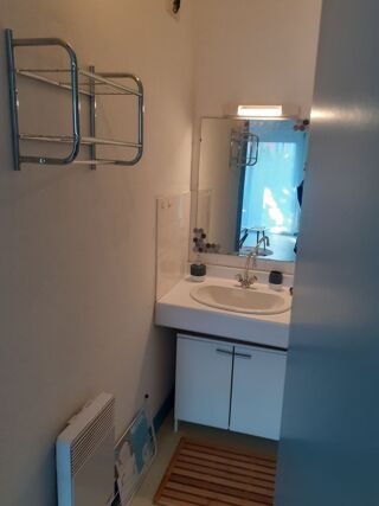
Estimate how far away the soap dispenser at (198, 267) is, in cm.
244.3
